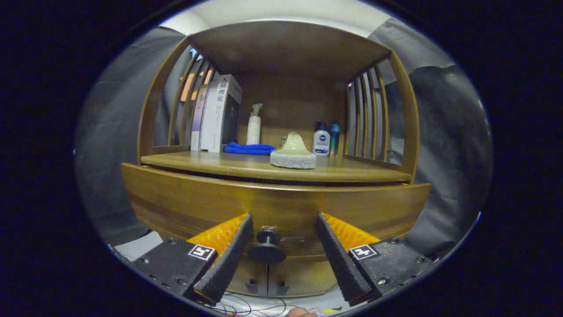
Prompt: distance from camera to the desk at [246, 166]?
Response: About 19.2 centimetres.

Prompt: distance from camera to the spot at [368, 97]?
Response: About 35.8 centimetres.

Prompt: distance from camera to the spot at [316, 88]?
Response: About 50.1 centimetres.

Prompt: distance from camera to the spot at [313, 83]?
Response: About 49.7 centimetres.

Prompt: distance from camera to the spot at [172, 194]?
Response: About 13.2 centimetres.

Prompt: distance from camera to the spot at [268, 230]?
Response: About 13.4 centimetres.

